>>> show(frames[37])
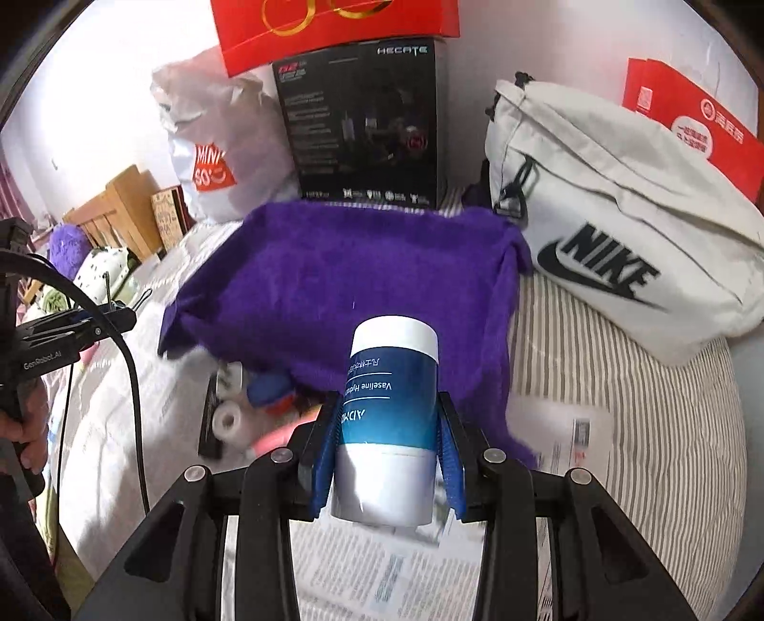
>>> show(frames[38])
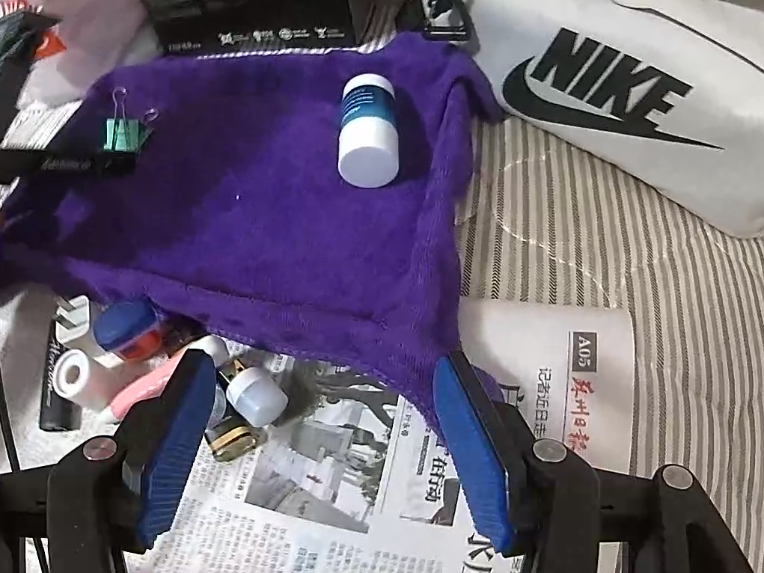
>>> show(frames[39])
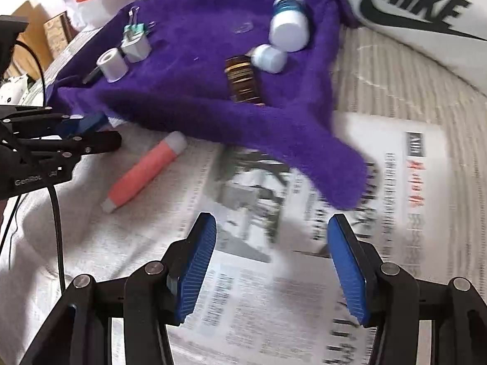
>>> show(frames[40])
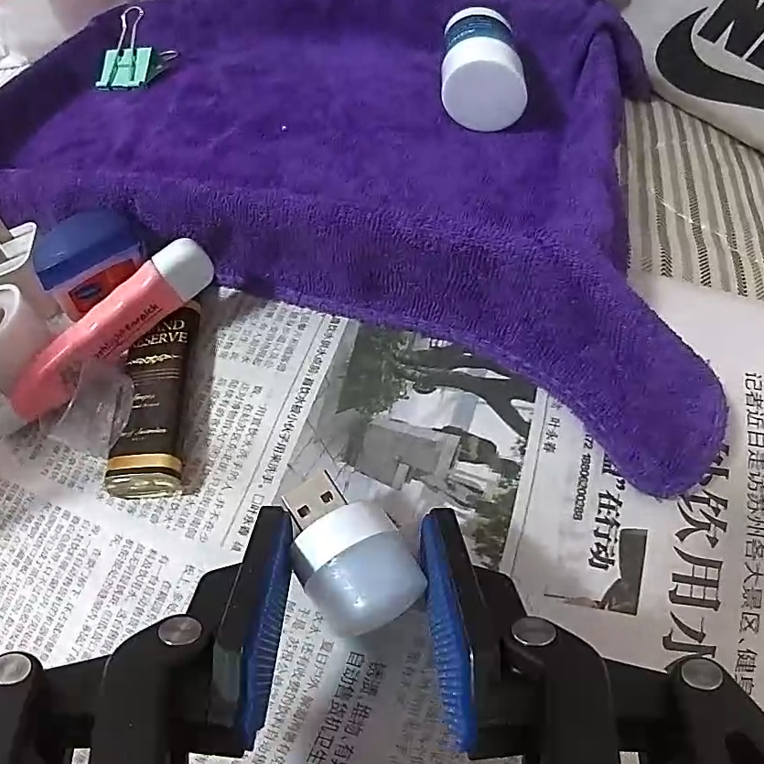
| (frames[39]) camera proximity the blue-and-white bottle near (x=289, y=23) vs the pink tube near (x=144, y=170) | The pink tube. |
